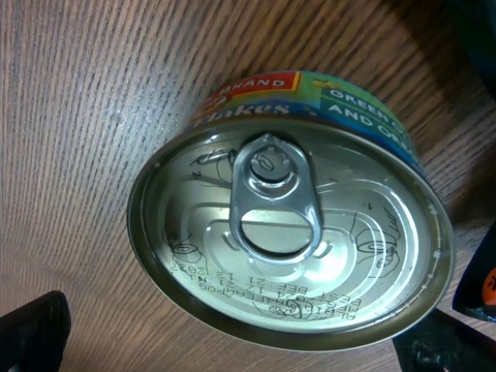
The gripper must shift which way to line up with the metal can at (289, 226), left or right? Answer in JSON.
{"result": "right"}

